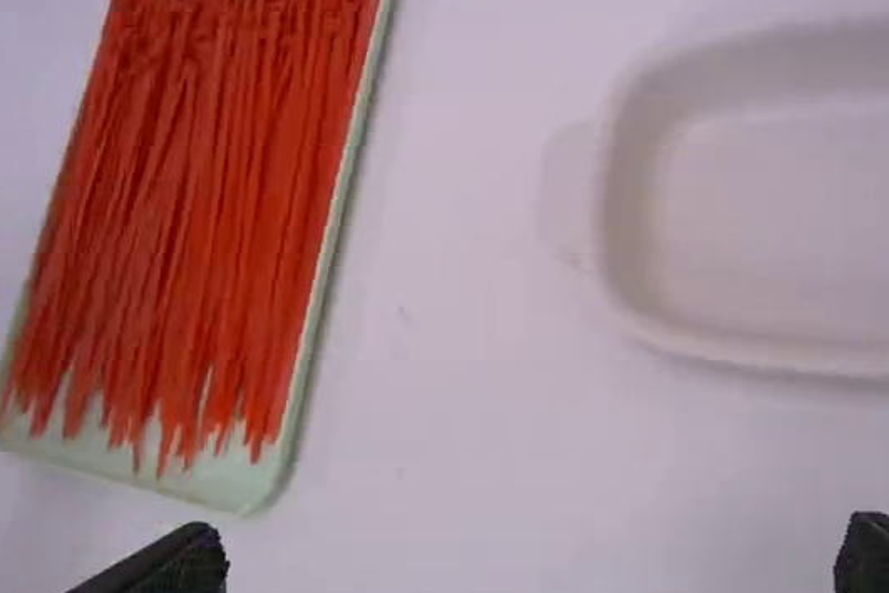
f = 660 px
Is the white dish near <747, 345> less than 10 cm away from the gripper tips or not? Nope.
